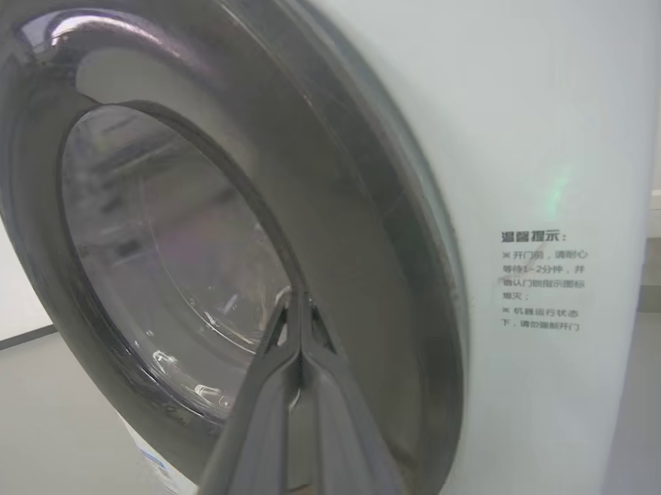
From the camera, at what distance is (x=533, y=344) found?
0.552ft

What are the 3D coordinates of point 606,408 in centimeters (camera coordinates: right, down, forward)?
(12.9, 7.5, 16.4)

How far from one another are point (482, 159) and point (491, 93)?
25 millimetres

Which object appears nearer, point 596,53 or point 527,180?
point 596,53

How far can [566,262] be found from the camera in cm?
14.9

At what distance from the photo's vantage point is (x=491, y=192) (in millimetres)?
152

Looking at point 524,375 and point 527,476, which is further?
point 527,476

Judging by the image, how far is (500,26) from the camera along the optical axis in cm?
12.8

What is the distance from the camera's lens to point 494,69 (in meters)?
0.134

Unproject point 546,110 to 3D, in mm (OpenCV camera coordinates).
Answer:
(76, -49, 132)

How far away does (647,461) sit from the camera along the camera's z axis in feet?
1.646

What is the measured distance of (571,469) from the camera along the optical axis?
0.185 meters

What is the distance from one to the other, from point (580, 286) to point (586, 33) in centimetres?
9.2

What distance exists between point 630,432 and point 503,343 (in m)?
0.594

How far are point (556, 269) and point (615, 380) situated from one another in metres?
0.059

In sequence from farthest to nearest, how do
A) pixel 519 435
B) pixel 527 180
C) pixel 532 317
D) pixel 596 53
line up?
pixel 519 435
pixel 532 317
pixel 527 180
pixel 596 53

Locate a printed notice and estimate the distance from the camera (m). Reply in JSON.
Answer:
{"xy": [542, 282], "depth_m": 0.156}

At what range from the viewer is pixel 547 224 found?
14.7 centimetres
